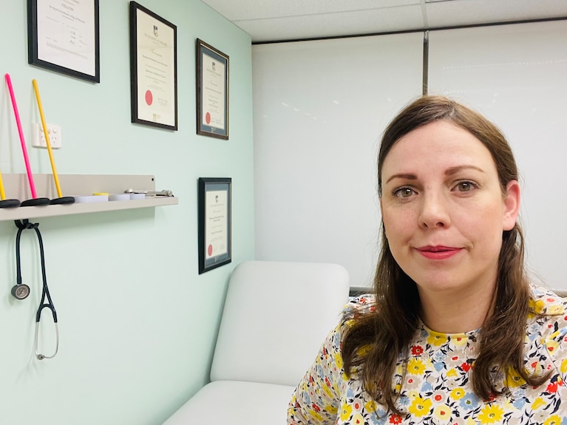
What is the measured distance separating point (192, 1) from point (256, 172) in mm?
1098

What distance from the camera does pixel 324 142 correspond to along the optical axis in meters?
2.91

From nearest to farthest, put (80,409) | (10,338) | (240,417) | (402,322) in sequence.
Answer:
(402,322), (10,338), (80,409), (240,417)

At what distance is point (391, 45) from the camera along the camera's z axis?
2779mm

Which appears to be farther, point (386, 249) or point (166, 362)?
point (166, 362)

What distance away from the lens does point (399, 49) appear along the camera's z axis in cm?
277

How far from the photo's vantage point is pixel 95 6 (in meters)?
1.62

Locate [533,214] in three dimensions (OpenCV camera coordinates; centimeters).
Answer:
(134, 1, 265)

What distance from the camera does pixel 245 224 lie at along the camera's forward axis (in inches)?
115

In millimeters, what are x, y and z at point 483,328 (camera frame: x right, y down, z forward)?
(402, 234, 996)

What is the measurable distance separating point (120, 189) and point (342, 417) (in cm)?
111

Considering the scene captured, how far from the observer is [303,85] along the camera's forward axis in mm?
2924

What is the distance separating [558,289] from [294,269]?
142 cm

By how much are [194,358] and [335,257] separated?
1.04m

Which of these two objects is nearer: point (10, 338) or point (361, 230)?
point (10, 338)

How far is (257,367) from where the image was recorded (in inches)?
93.9

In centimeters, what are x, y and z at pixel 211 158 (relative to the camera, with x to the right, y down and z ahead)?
(-37, -27, 247)

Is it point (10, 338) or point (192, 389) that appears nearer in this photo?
point (10, 338)

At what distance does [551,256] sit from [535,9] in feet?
4.16

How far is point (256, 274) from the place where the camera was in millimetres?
2635

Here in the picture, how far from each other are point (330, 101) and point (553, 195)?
1310 millimetres

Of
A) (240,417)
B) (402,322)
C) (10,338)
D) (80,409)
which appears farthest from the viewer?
(240,417)

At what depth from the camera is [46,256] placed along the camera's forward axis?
145cm
